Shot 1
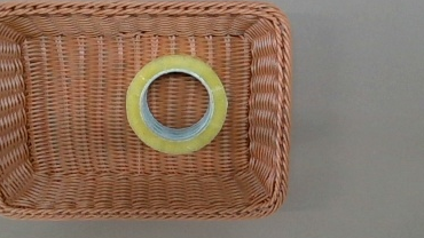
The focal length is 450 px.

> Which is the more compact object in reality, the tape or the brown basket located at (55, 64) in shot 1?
The tape
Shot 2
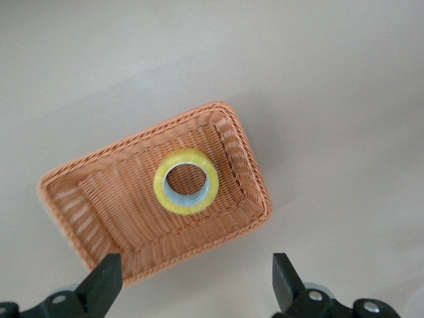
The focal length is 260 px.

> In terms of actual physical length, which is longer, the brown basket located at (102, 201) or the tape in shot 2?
The brown basket
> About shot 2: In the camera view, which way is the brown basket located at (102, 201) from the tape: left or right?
Left
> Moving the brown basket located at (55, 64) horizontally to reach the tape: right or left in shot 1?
Right
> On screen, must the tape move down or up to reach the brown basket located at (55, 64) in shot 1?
Up
